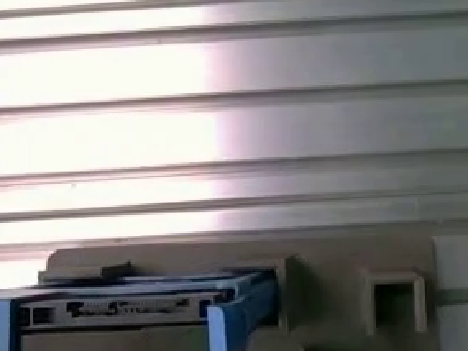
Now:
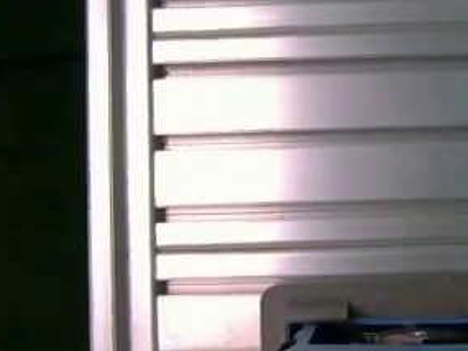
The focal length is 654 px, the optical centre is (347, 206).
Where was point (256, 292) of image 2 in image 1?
[46, 256]
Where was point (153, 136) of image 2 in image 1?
out of view
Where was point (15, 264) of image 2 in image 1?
out of view
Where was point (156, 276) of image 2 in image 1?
out of view
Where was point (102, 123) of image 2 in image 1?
out of view
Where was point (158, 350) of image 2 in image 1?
out of view
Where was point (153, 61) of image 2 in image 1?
out of view
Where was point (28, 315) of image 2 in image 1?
out of view
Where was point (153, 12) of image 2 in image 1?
out of view
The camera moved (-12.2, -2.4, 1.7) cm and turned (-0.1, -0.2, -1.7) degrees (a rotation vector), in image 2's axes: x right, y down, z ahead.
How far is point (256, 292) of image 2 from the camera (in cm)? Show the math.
In image 1: (46, 256)
Lens distortion: small
Without the rotation = (46, 256) rotated by (0.1, 0.2, 1.7) degrees = (47, 246)
Parallax in x = 47 − 256 = -209 px
Pixels from centre = 47 − 347 = -300 px
Depth = (focal length × move right − pixels from centre × move ahead) ÷ parallax = (654 × (-12.2) − (-300) × 1.7) ÷ (-209) = (-7978.8 − (-510)) ÷ (-209) = -7468.8 ÷ (-209) = 35.7 cm
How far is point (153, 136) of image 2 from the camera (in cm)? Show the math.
In image 1: out of view, so can't triangulate
Depth ≈ 36.1 cm
